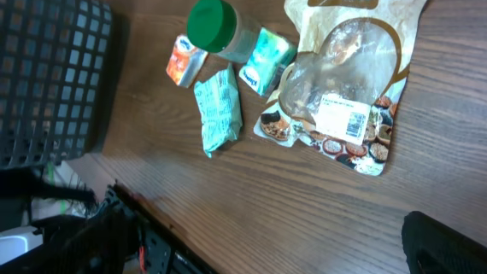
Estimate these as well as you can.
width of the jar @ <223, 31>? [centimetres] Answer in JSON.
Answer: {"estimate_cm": 5.9}
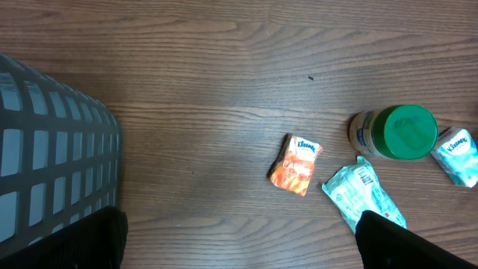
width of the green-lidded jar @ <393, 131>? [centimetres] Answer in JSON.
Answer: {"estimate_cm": 6.1}
